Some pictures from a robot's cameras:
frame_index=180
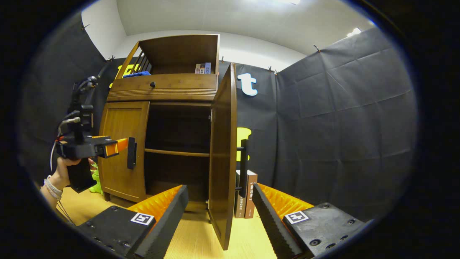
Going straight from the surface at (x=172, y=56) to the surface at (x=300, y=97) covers 116.9 centimeters.
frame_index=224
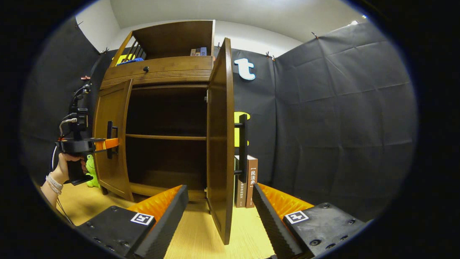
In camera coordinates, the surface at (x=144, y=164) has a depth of 76.2 centimeters.
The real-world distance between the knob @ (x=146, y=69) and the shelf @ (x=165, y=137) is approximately 34.7 centimeters.
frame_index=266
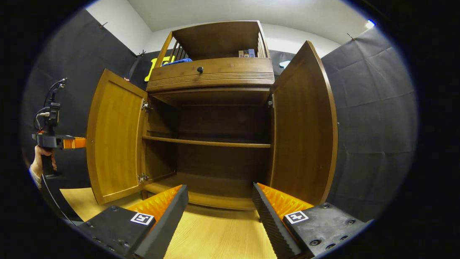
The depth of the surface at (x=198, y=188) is 65.4 centimeters.
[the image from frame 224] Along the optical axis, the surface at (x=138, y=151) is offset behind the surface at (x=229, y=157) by 55.9 centimeters.
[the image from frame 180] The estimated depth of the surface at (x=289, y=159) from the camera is 107.1 centimeters.
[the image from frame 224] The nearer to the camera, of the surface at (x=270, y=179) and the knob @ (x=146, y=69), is the knob @ (x=146, y=69).
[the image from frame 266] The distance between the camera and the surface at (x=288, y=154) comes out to 31.9 centimeters.
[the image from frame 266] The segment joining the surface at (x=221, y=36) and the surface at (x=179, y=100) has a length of 63.2 centimeters.
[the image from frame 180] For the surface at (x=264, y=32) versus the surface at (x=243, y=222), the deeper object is the surface at (x=264, y=32).
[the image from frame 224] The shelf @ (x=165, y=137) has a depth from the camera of 45.2 centimeters.
